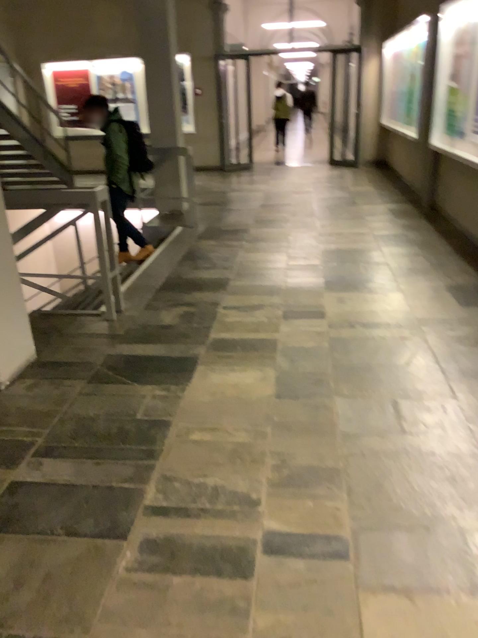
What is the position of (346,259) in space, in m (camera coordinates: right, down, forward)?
(0.97, -0.47, 4.73)

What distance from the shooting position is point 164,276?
4574mm

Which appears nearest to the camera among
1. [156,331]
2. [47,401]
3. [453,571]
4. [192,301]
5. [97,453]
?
[453,571]

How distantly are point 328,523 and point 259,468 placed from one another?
1.25 ft

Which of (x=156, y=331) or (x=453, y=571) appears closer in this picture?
(x=453, y=571)

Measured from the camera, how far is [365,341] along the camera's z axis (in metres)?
3.22

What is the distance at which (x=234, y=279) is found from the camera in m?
4.43

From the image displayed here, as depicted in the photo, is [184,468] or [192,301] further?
[192,301]

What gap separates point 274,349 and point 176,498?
1366 mm

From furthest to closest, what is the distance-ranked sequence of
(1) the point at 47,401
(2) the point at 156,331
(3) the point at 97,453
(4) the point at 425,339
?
(2) the point at 156,331
(4) the point at 425,339
(1) the point at 47,401
(3) the point at 97,453

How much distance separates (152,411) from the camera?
2.58 meters

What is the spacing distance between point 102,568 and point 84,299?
98.1 inches

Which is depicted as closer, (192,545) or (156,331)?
(192,545)

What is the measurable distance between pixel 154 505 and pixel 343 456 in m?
0.80

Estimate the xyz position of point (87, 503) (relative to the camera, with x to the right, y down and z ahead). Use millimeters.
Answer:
(-574, 728, 2002)

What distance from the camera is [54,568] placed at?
173 centimetres

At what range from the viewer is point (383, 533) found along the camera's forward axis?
5.94ft

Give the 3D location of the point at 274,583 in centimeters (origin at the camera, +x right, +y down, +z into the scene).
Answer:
(11, 84, 164)

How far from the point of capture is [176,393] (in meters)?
2.73

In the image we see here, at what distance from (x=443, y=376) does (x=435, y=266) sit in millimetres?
1856

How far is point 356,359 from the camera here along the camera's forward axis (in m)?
3.02

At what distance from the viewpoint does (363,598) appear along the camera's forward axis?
1.58m

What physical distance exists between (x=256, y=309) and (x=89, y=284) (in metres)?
1.33
